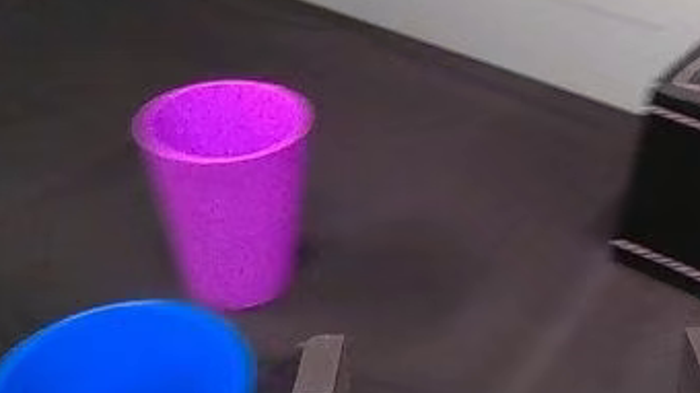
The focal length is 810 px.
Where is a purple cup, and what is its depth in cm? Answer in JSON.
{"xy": [233, 128], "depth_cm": 35.5}
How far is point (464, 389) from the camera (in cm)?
31.6
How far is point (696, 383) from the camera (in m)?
0.168
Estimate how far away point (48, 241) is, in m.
0.371
